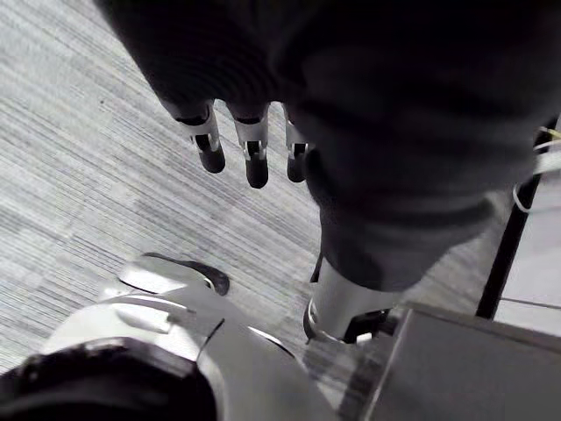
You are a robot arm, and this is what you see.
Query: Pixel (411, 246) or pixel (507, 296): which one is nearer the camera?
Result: pixel (411, 246)
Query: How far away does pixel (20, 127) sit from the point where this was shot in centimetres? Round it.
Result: 48cm
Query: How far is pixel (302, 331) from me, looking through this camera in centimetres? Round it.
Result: 65cm
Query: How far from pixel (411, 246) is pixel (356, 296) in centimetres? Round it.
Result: 4cm
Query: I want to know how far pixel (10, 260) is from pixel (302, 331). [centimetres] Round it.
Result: 60cm
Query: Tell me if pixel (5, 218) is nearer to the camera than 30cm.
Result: no
